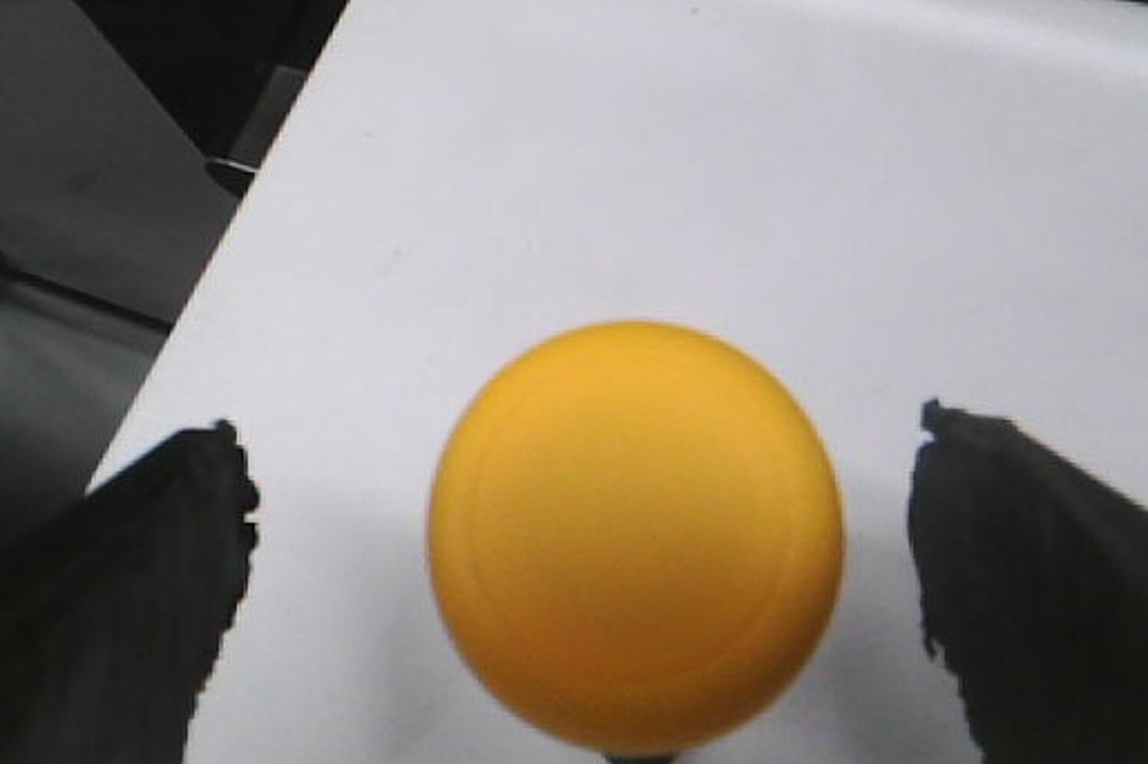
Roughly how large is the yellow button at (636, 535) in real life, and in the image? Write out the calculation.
Actual span: about 3.7 cm
Opposite edges: (551, 733), (719, 343)
Span in the image = sqrt((719 - 551)^2 + (733 - 343)^2) = 425 px
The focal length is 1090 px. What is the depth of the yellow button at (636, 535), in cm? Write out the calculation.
Depth = focal length * actual span / span in the image = 1090 * 3.7 / 425 = 9.5 cm
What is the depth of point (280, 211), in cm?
20.5
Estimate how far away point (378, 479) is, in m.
0.18
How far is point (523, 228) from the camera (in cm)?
19.8
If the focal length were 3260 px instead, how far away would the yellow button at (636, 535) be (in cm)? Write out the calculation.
Depth = focal length * actual span / span in the image = 3260 * 3.7 / 425 = 28.4 cm
